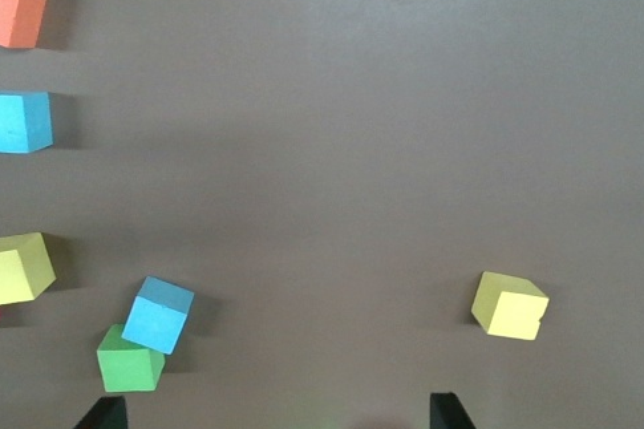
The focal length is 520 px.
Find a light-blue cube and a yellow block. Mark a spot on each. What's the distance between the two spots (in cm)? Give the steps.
Light-blue cube: at (1, 121), depth ≈ 51.6 cm
Yellow block: at (11, 270), depth ≈ 56.5 cm
Gap in the image plane ≈ 15.7 cm
Depth gap = 56.5 - 51.6 = 4.9 cm
Straight-line distance = sqrt(gap in the image plane^2 + depth gap^2) = sqrt(15.7^2 + 4.9^2) = 16.4 cm
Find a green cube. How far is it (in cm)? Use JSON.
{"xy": [132, 367], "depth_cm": 60.6}
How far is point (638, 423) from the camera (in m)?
0.75
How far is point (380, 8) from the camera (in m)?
0.56
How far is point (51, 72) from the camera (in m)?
0.56
